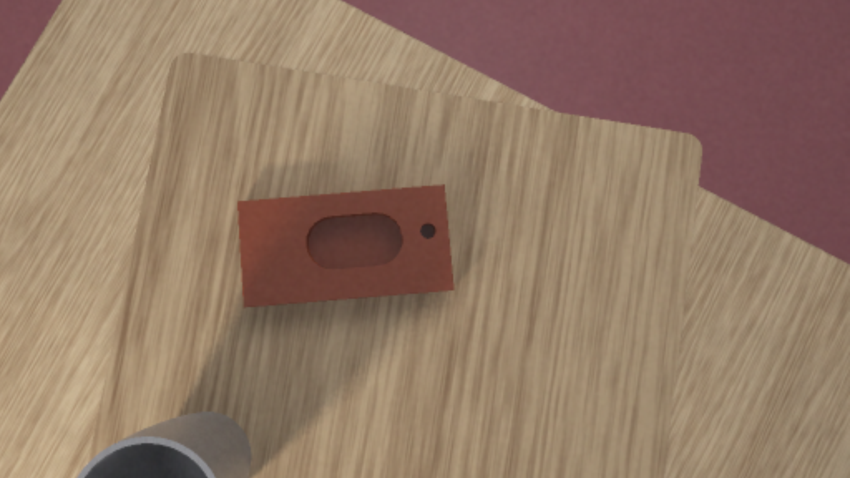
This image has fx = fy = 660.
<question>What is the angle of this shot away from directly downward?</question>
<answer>5 degrees</answer>
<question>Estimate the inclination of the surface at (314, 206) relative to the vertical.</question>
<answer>90 degrees</answer>
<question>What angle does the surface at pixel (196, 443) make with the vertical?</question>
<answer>1 degree</answer>
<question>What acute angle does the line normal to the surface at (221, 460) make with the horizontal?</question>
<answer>3 degrees</answer>
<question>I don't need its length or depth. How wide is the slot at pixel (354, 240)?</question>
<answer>3.6 centimeters</answer>
